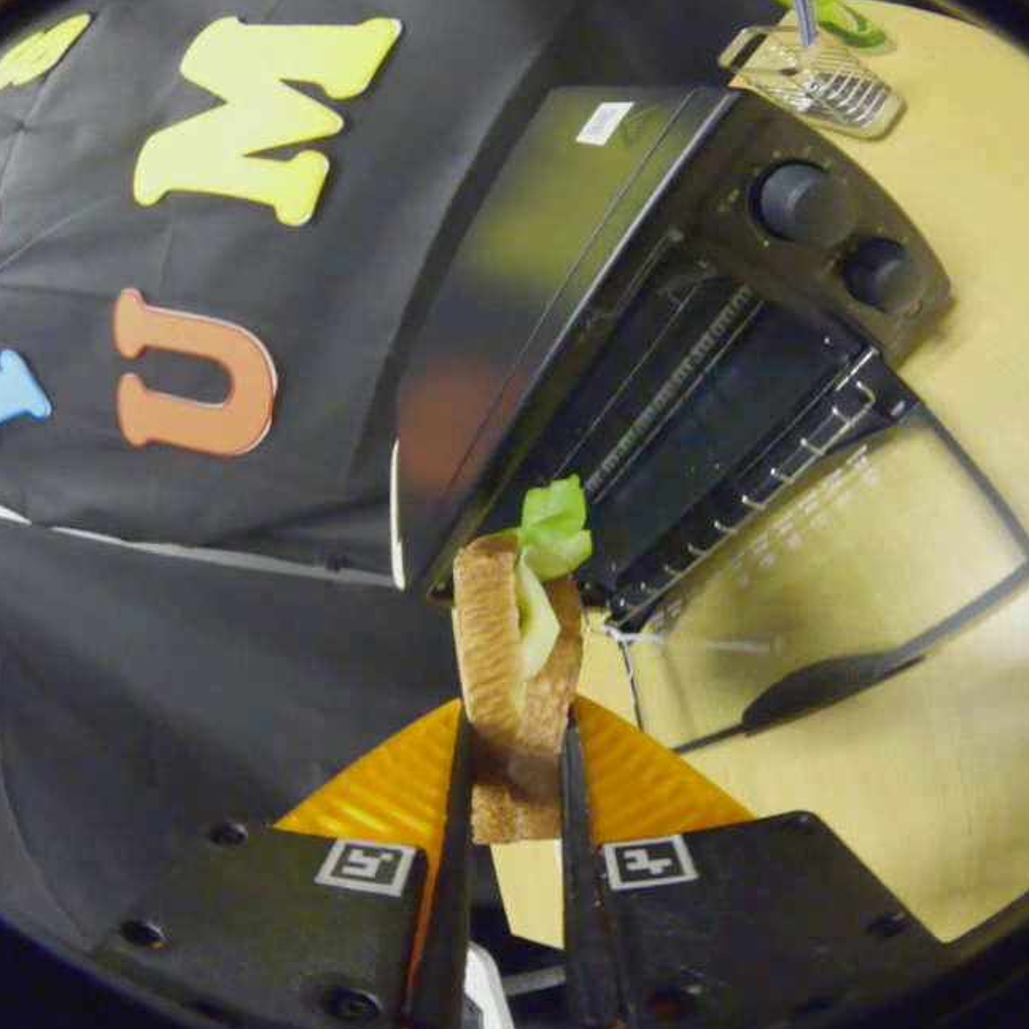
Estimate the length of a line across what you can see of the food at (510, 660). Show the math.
Physical span ≈ 3.3 cm
Edge pixels: (458, 660), (581, 660)
Span in the image = 581 - 458 = 123 px
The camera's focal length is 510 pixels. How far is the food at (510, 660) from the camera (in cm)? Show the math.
Distance from the camera = focal length × physical span / span in the image = 510 × 3.3 / 123 = 13.7 cm
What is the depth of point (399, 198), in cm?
51.7
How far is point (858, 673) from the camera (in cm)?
22.5
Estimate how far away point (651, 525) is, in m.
0.371
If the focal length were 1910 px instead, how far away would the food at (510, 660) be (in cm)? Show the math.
Distance from the camera = focal length × physical span / span in the image = 1910 × 3.3 / 123 = 51.2 cm
